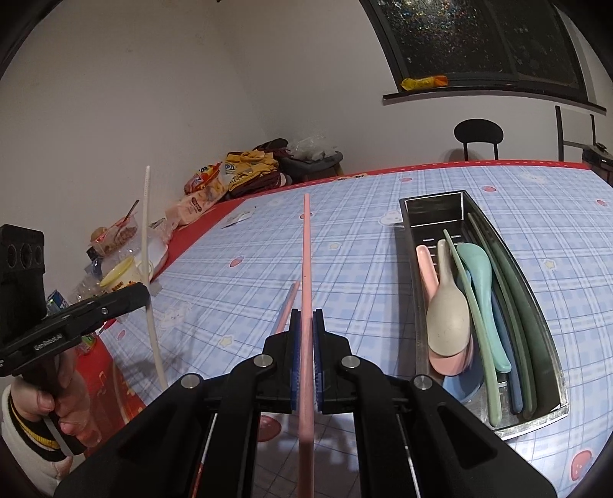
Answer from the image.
Point (187, 186) is at a depth of 0.85 metres.
From the lens, point (110, 258) is about 0.42 metres away.
In this image, the depth of point (186, 185) is roughly 0.86 metres.
Of point (313, 172) and point (246, 253), the more remote from the camera is point (313, 172).
The camera sees point (441, 174) at a depth of 0.42 metres.
Straight-line distance, point (187, 186) to point (186, 185): 0.02 metres.
The z-distance from the camera to point (443, 185) is 0.37 metres.
